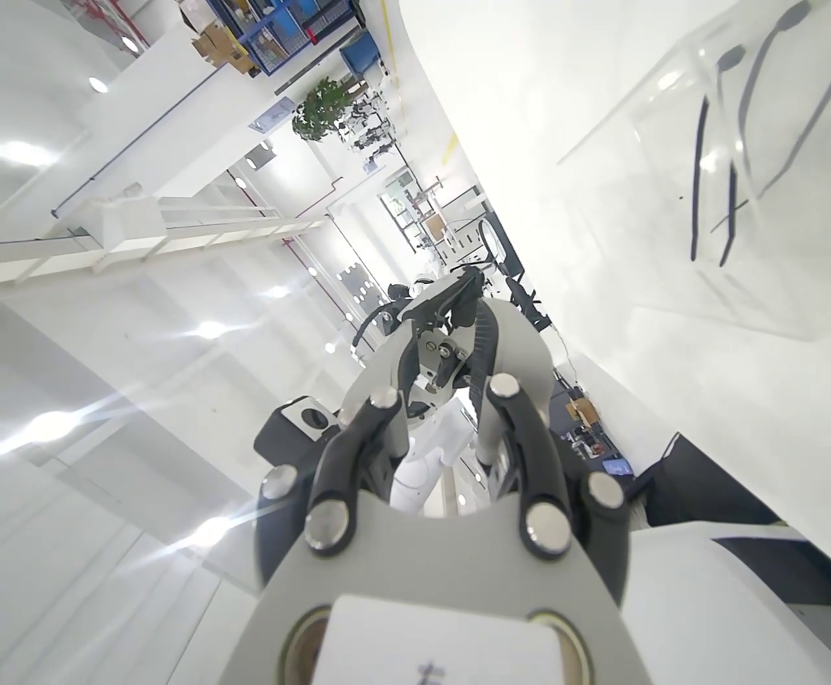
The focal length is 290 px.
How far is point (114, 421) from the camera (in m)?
3.46
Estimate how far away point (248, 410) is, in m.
4.47
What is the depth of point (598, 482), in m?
0.07
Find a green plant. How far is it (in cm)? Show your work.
Position in the image: (315, 117)
Edge pixels: (301, 137), (342, 86)
Size in pixels = √((342 − 301)² + (137 − 86)²) = 65 px
Real size ≈ 106.8 cm
Depth = focal length × real size / size in pixels = 290 × 106.8 / 65 = 476.5 cm
